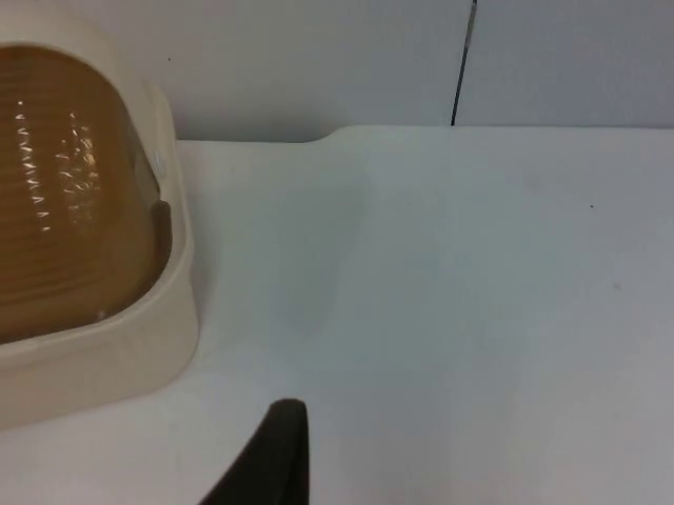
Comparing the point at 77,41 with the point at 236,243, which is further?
the point at 236,243

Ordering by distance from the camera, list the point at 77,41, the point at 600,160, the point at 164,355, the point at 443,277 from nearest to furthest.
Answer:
the point at 77,41 → the point at 164,355 → the point at 443,277 → the point at 600,160

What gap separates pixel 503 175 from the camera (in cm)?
66.2

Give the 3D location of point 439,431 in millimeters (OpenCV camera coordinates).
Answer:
(80, 125, 499)

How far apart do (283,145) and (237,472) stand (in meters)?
0.631

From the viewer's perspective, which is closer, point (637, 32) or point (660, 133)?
point (637, 32)

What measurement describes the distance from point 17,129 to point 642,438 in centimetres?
48.5

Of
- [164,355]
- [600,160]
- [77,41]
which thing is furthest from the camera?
[600,160]

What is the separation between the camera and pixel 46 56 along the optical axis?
38.9 cm

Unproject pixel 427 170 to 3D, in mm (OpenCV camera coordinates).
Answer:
(95, -104, 668)

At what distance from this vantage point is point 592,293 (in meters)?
0.573

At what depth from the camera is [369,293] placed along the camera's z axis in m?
0.579

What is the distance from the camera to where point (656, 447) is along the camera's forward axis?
1.601 feet

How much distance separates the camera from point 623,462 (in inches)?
18.98

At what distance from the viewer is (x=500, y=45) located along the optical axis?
617mm

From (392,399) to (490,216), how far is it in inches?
8.69

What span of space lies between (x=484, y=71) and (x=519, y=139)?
0.299 ft

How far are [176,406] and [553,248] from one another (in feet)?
1.202

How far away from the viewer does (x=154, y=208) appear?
455 mm

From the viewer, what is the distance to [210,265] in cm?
60.2

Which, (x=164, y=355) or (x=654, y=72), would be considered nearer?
(x=164, y=355)

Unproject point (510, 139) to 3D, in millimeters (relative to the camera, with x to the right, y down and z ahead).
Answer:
(187, -142, 693)

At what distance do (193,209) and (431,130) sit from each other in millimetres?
271
